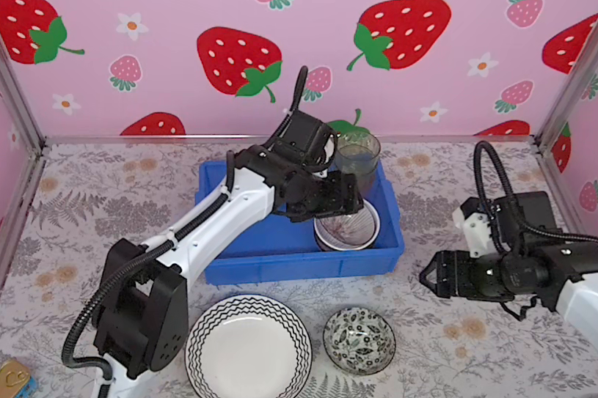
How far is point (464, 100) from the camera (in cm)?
119.6
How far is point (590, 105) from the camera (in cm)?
112.1
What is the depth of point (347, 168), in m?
1.000
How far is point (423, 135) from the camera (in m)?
1.281
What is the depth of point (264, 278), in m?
1.002
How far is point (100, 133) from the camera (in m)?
1.281
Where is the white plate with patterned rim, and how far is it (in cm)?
(247, 355), 89.5 cm
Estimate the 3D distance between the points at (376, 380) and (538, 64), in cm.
73.8
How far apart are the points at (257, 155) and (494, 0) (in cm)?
63.3
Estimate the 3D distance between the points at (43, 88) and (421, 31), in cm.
80.4
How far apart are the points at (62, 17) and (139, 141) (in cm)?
32.1
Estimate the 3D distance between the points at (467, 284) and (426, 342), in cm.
23.1
